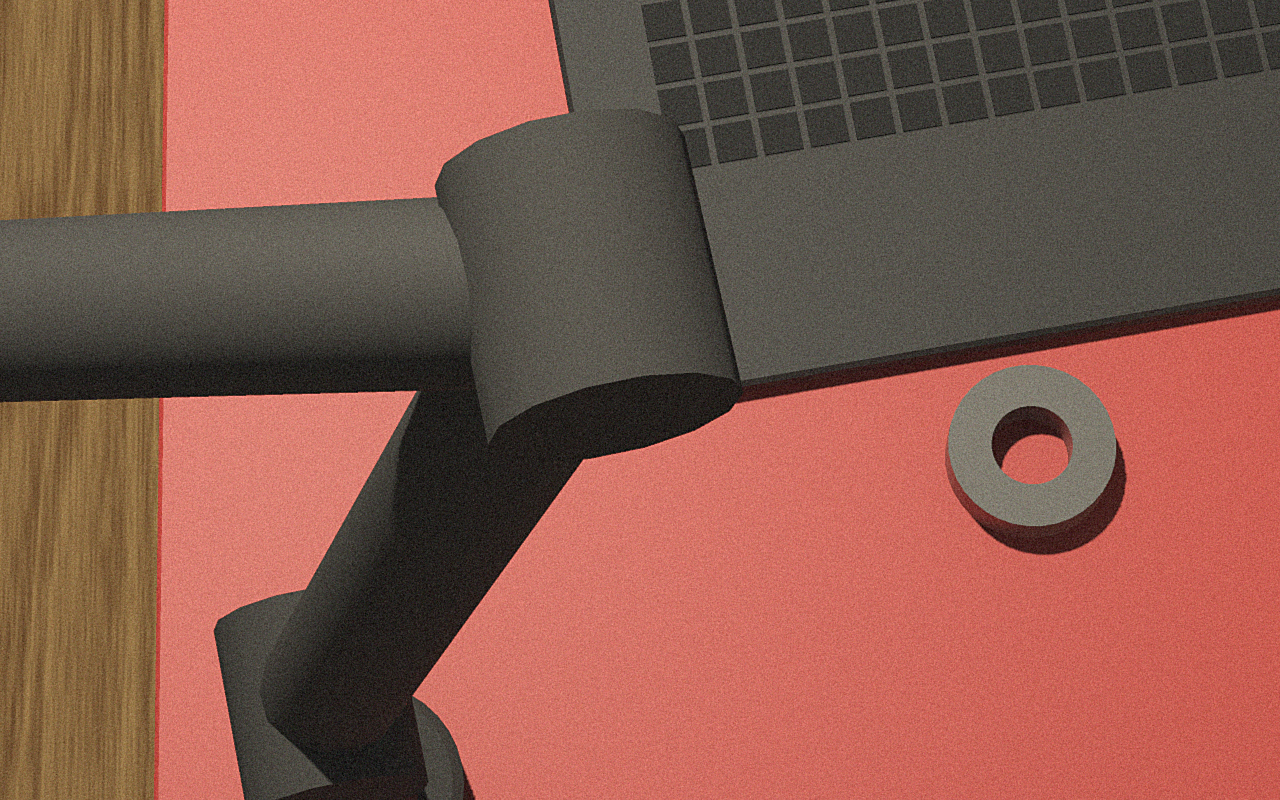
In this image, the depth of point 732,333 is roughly 1.46 m.
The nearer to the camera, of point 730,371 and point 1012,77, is point 730,371.
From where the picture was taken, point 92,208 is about 2.40 m away.
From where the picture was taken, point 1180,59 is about 1.49 m away.
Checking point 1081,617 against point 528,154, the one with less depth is point 528,154.
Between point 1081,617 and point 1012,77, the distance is 0.22 m.
